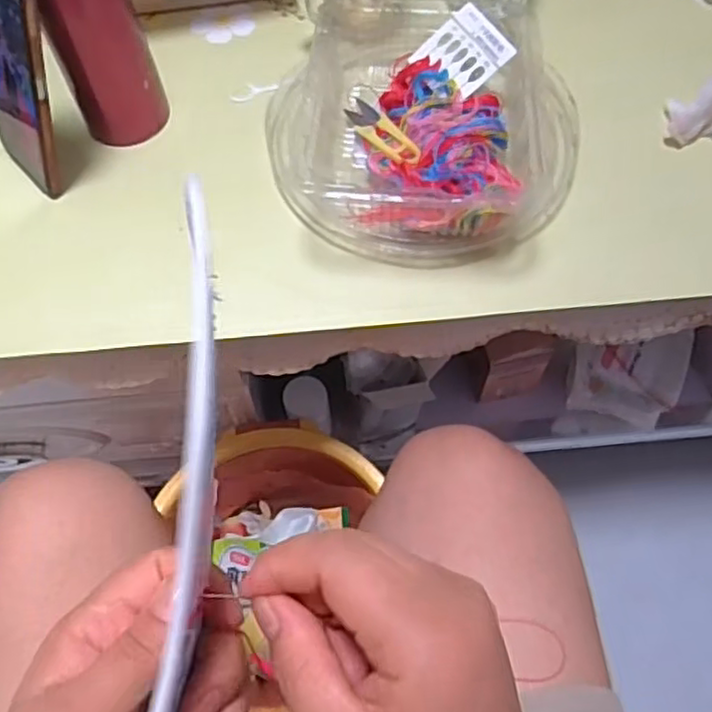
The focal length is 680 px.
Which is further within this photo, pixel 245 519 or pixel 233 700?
pixel 245 519

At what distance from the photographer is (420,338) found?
0.511 metres

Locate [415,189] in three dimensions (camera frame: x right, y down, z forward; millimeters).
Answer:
(41, -116, 473)

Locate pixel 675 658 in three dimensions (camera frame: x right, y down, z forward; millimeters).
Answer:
(463, 438, 1017)

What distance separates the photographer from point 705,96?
0.509 meters

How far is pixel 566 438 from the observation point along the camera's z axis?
84.8 cm

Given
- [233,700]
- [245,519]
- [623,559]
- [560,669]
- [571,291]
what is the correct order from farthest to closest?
1. [623,559]
2. [245,519]
3. [571,291]
4. [560,669]
5. [233,700]

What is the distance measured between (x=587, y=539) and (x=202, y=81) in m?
0.853

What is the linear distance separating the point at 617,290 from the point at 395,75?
9.68 inches

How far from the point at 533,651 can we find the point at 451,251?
0.267 meters

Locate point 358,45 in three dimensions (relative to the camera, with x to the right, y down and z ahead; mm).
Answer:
(2, -269, 582)

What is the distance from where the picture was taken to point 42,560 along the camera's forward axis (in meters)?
0.404

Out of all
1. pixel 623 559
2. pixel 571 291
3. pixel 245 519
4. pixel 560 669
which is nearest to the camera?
pixel 560 669

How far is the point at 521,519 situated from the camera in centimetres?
48.9

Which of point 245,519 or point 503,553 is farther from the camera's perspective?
point 245,519

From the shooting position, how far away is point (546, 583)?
18.31 inches

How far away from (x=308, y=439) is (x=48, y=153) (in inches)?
13.45

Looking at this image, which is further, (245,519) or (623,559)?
(623,559)

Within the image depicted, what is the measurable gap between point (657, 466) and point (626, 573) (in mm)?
178

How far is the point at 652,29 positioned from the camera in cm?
58.9

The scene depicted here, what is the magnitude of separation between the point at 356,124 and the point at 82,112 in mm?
218

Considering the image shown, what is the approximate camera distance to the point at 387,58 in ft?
1.879

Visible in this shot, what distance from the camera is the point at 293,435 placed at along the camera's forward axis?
26.58 inches
